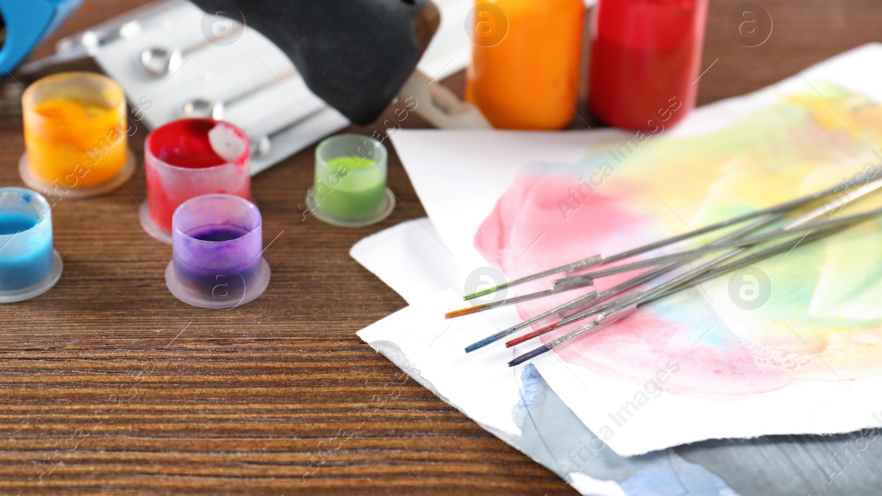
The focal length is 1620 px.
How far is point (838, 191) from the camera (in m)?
0.292
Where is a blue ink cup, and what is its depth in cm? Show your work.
Pixel: (7, 246)
Opposite edges: (6, 187), (8, 302)
Size in pixels = sqrt((8 - 6)**2 + (302 - 187)**2) = 115 px
Actual size ~ 1.9 cm
Distance from the camera = focal length * actual size / size in pixels = 1620 * 1.9 / 115 = 26.8 cm
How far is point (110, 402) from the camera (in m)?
0.248
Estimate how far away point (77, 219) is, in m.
0.289
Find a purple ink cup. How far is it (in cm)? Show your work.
Pixel: (217, 253)
Opposite edges: (217, 193), (217, 307)
Size in pixels = 307 - 193 = 114 px
Actual size ~ 1.9 cm
Distance from the camera = focal length * actual size / size in pixels = 1620 * 1.9 / 114 = 27.0 cm
